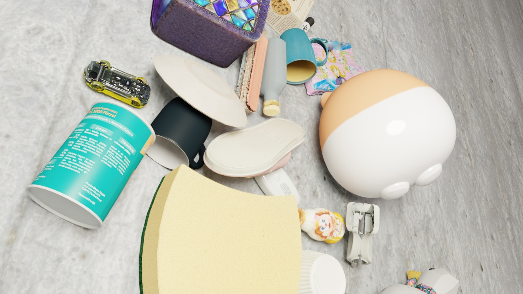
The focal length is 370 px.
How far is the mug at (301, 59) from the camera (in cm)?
84.1
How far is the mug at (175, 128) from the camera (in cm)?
61.3
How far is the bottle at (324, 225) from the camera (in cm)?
72.9
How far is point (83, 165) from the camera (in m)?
0.456
